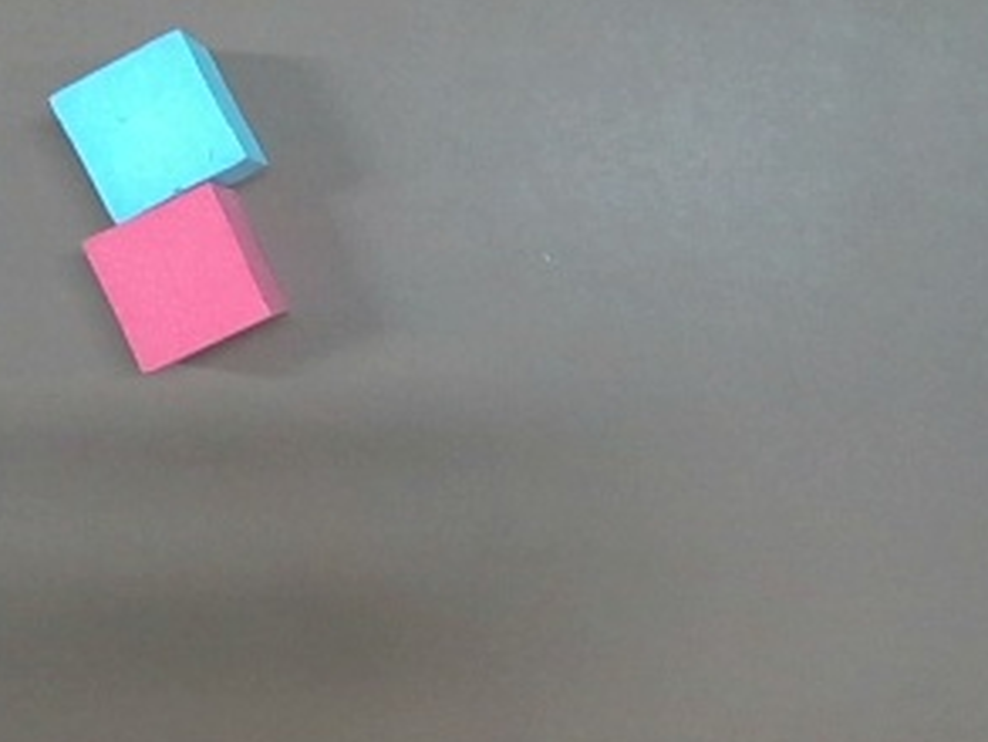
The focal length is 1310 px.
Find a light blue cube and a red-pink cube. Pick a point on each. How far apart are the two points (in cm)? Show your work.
Light blue cube: pixel (156, 126), depth ≈ 52.5 cm
Red-pink cube: pixel (187, 278), depth ≈ 53.3 cm
Gap across the image ≈ 6.1 cm
Depth gap = 53.3 - 52.5 = 0.8 cm
Straight-line distance = √(gap across the image² + depth gap²) = √(6.1² + 0.8²) = 6.2 cm
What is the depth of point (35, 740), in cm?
62.1
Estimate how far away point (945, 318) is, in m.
0.58
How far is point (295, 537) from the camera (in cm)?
60.3
